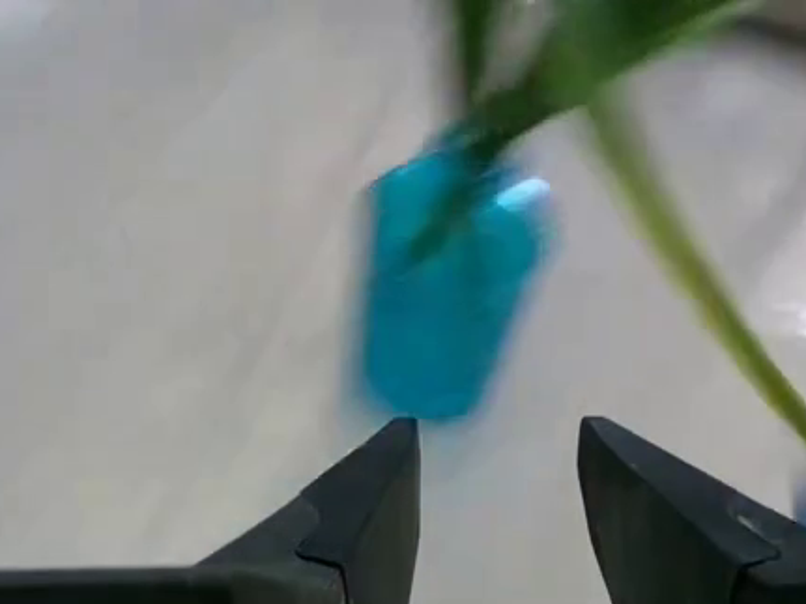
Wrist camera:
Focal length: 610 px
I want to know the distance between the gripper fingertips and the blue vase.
100mm
